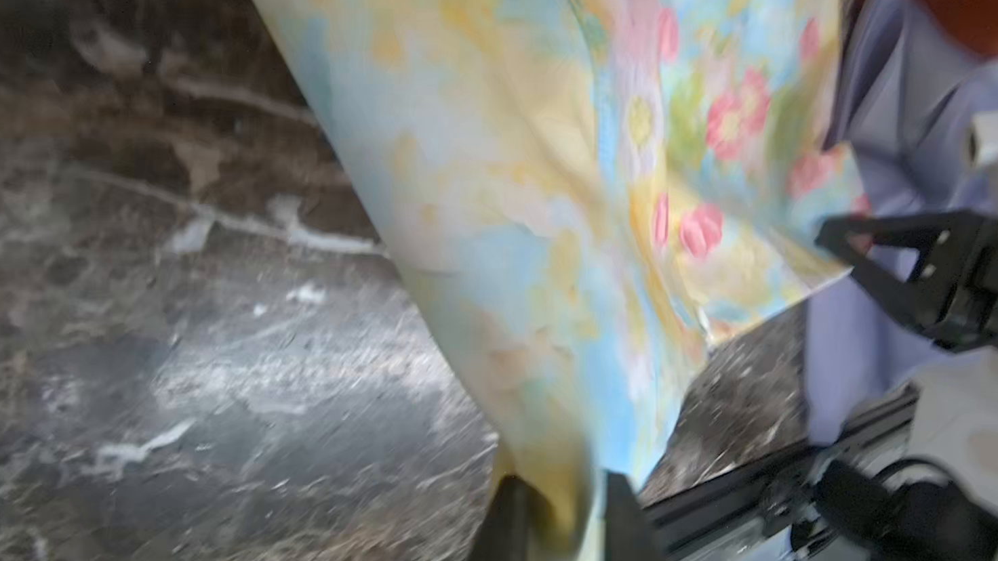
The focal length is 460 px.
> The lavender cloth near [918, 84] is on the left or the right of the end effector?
Right.
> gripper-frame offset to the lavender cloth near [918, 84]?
28.5 cm to the right, 2.7 cm up, 31.4 cm forward.
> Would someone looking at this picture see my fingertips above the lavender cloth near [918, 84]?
No.
